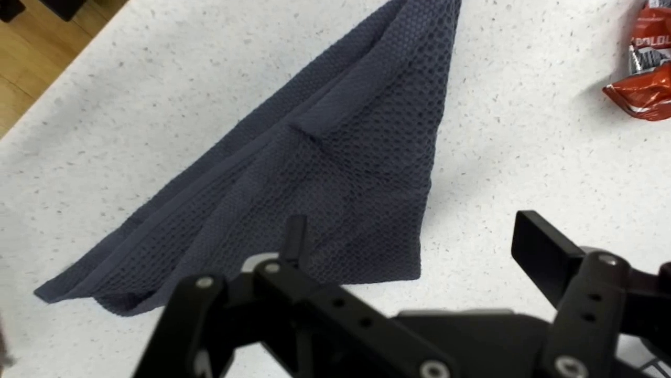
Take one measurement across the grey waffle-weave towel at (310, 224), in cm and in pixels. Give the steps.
Real span ~ 14.4 cm
Edges: (232, 129), (359, 282)
Apparent span = sqrt((359 - 232)**2 + (282 - 129)**2) = 199 px
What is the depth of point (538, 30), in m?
0.250
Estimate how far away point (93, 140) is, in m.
0.232
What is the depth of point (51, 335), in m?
0.293
